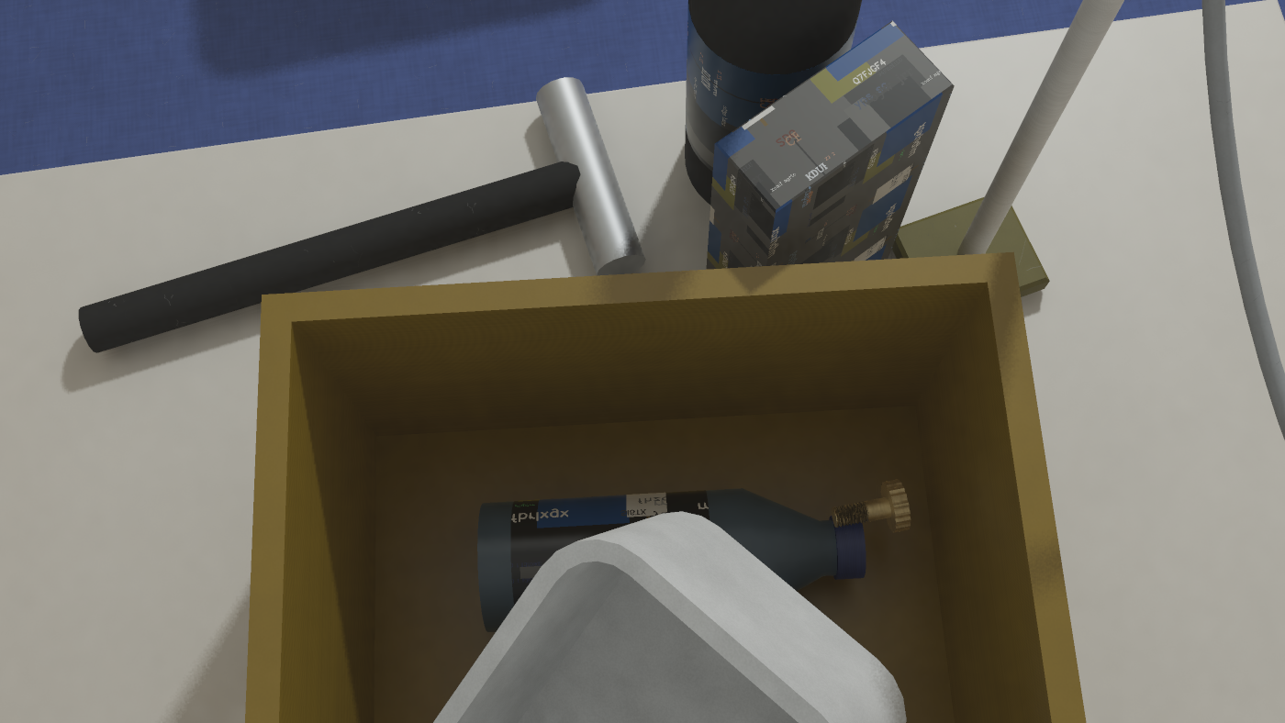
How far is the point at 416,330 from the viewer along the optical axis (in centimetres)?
55.8

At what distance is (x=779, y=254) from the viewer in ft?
1.89

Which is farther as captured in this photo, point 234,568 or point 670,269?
point 670,269

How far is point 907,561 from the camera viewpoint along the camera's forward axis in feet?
2.21

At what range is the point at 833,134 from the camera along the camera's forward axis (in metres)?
0.54

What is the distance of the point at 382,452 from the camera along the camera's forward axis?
69.6 centimetres

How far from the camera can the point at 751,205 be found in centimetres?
54.6

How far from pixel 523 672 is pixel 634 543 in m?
0.09

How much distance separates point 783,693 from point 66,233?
500mm

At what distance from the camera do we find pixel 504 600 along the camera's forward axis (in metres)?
0.62

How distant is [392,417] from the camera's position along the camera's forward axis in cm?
66.9

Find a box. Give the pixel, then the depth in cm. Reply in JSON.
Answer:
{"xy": [829, 161], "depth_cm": 53.4}

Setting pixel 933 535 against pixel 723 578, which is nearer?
pixel 723 578

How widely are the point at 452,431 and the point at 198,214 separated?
19.1 centimetres

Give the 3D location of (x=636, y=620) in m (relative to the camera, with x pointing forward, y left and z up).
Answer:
(0.544, 0.002, -0.103)

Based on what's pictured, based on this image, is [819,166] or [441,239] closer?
[819,166]

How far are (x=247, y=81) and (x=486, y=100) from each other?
315 millimetres

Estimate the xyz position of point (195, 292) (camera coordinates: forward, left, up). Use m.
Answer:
(0.702, 0.230, 0.036)
